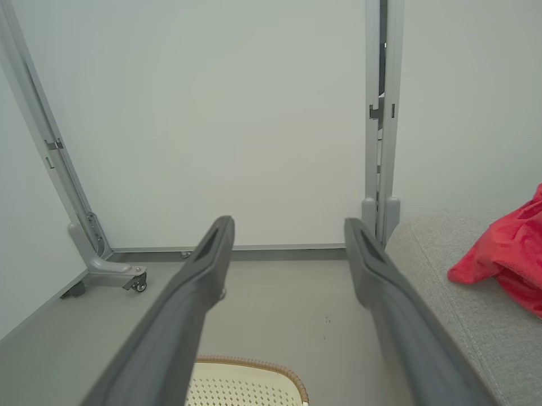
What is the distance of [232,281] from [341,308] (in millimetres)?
356

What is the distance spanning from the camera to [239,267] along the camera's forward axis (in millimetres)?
980

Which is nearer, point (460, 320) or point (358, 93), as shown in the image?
point (460, 320)

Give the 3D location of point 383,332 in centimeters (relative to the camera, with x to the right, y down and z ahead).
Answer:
(3.0, 3.5, 7.3)

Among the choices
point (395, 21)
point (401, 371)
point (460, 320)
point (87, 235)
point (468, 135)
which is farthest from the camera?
point (87, 235)

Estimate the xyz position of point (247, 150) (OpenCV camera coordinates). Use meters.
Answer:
(-0.068, -0.153, 0.816)

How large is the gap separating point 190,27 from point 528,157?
933 millimetres

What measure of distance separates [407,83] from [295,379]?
27.21 inches

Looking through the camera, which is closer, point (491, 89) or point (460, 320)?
point (460, 320)

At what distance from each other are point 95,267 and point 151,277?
0.182m

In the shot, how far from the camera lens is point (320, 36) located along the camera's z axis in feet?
2.184

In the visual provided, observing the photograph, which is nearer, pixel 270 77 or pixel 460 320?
pixel 460 320

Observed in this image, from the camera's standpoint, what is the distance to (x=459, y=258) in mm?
362

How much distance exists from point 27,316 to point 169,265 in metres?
0.420

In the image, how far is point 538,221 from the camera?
0.264 m

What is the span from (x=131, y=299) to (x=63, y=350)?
213 millimetres

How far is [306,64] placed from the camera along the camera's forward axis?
69.6cm

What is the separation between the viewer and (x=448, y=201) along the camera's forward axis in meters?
0.765

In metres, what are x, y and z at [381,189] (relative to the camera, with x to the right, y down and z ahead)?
(0.321, -0.040, 0.793)

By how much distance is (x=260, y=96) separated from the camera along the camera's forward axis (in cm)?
74.6

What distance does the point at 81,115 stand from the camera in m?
0.853

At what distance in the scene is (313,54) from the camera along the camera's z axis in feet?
2.250

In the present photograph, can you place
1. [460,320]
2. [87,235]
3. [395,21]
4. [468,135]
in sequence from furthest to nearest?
[87,235], [468,135], [395,21], [460,320]
